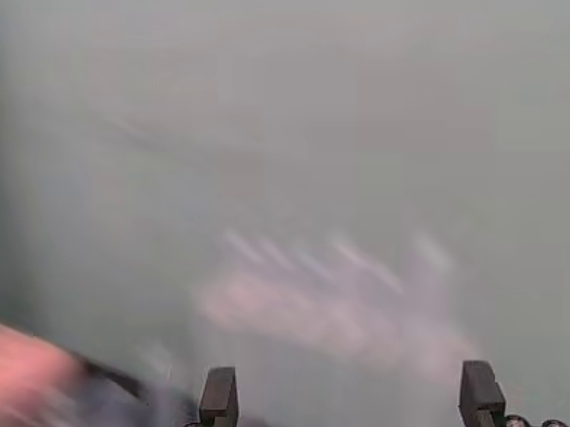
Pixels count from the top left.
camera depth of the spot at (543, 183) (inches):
22.6
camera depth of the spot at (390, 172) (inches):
26.3
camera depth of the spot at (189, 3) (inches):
29.4
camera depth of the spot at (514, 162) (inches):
23.2
